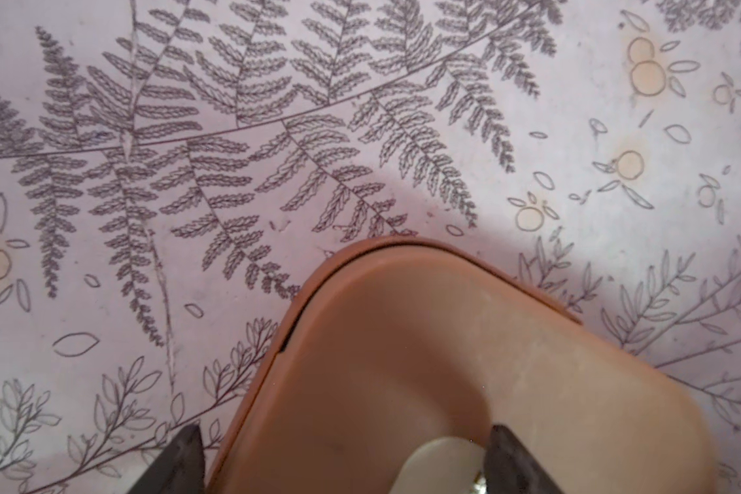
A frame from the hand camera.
Where does the cream badge at (438, 474) sit, left or right, with respect to the gripper?
right
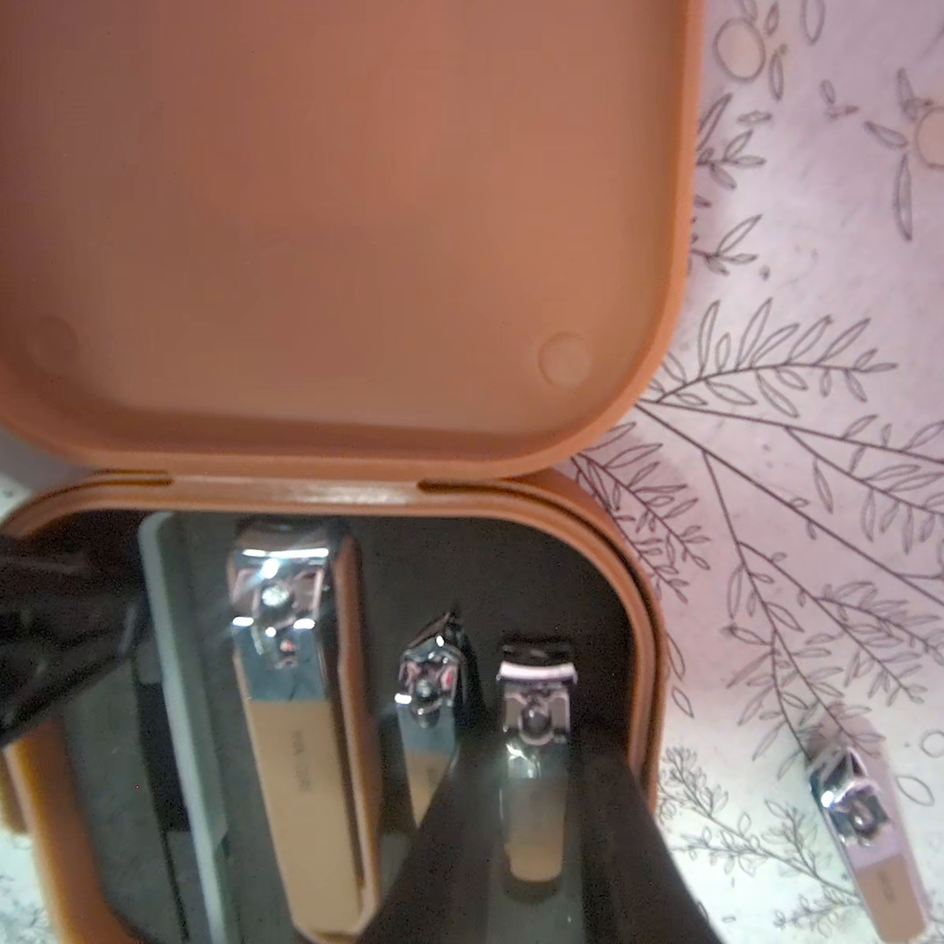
Where does the open brown case at (641, 622) sit, left or right, with respect to the gripper?
right
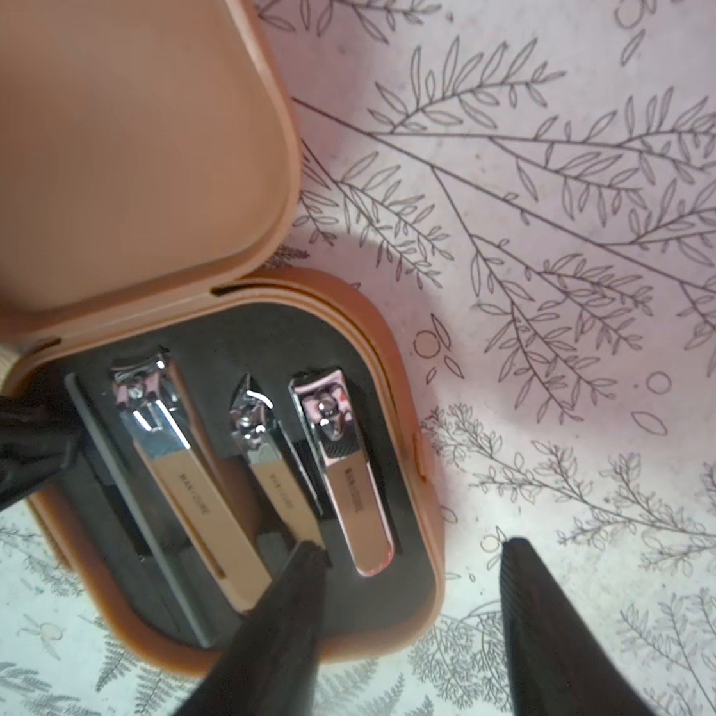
Where does the lid at (36, 114) sit, left or right, with respect to the gripper?
left
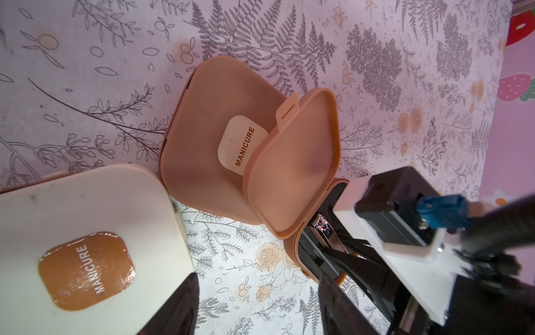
Where does the closed cream rounded-square case at (87, 232) sit, left or right, with respect to the gripper?
left
